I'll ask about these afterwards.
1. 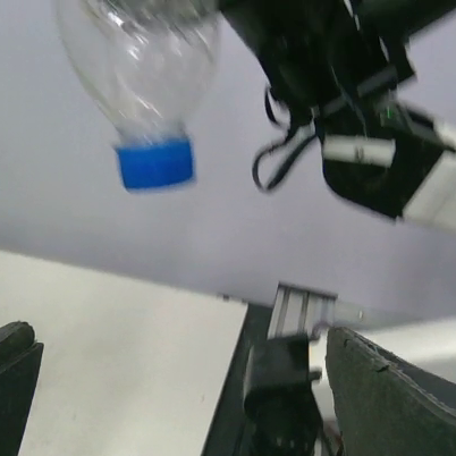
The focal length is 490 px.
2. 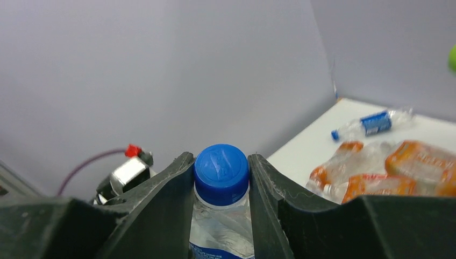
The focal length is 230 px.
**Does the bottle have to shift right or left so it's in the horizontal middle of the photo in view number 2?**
left

